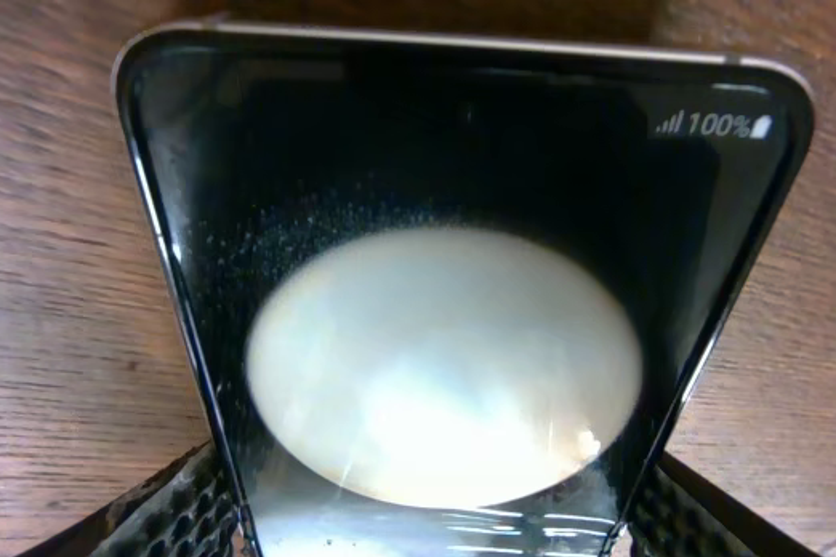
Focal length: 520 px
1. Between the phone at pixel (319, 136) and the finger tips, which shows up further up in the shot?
The phone at pixel (319, 136)
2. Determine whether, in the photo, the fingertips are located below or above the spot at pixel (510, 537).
Above
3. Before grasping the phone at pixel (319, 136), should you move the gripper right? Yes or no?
No
